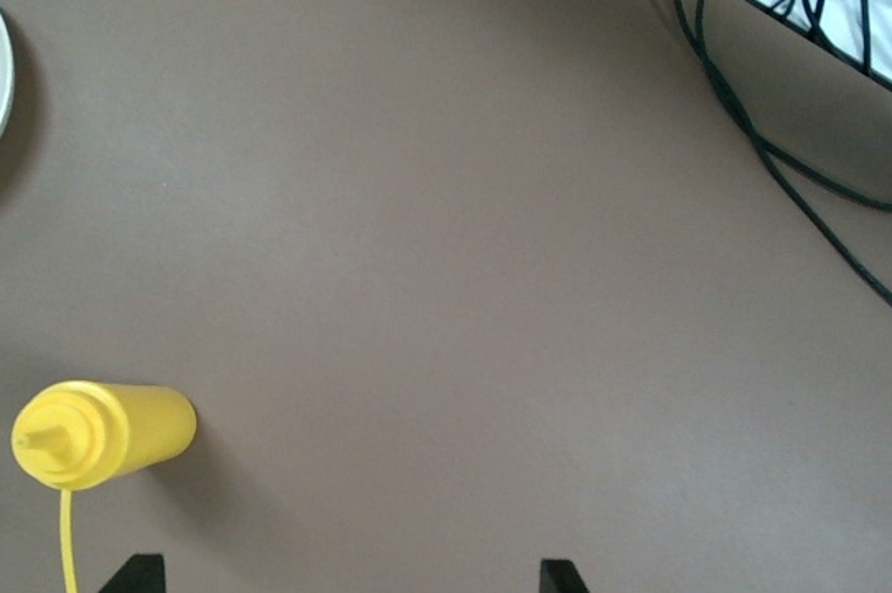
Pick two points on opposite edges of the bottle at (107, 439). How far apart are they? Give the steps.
True size ~ 4.5 cm
Opposite edges: (85, 381), (121, 475)
Apparent size = sqrt((121 - 85)**2 + (475 - 381)**2) = 101 px
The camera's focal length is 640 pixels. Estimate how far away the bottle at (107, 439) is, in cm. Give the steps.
Depth = focal length * true size / apparent size = 640 * 4.5 / 101 = 28.5 cm
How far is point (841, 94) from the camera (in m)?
0.461
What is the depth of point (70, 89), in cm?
43.0
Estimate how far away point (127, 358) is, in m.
0.413
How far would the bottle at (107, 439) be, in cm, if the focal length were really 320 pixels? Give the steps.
Depth = focal length * true size / apparent size = 320 * 4.5 / 101 = 14.3 cm
